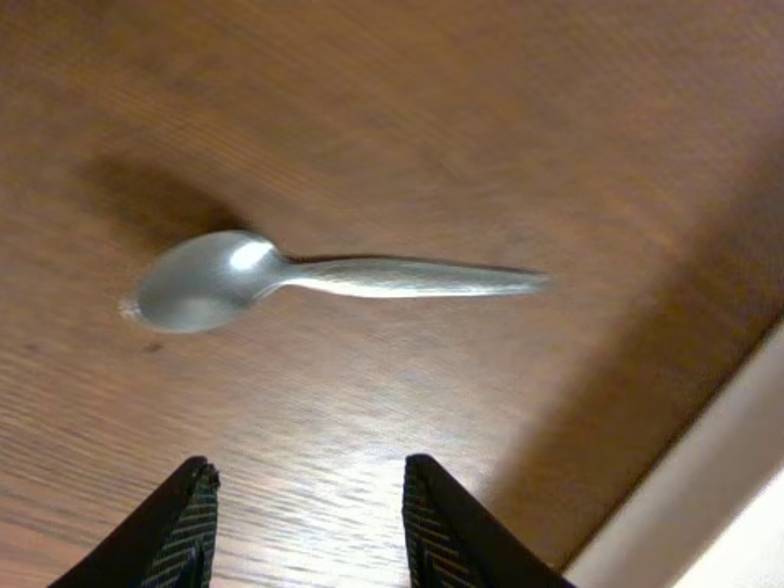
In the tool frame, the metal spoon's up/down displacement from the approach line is 1.4 cm up.
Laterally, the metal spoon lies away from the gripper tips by 2.4 cm left.
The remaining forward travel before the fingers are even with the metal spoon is 6.4 cm.
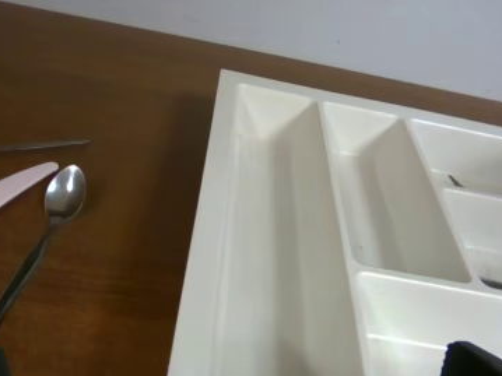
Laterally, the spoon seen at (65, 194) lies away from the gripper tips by 11.1 cm left.
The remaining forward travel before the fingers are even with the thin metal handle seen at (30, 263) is 16.4 cm.
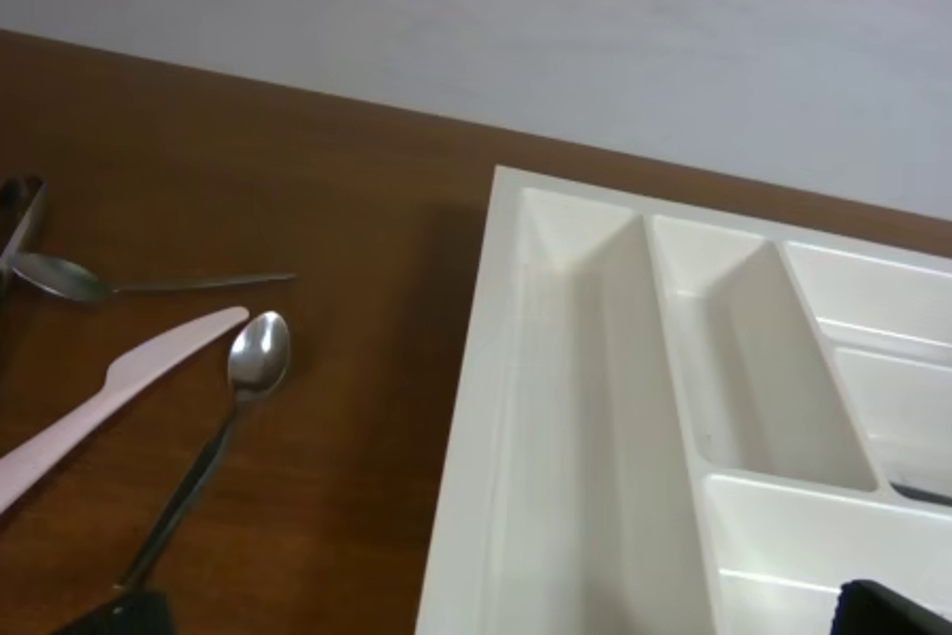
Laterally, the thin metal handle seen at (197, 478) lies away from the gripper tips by 12.3 cm left.
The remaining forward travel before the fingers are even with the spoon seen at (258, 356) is 20.9 cm.
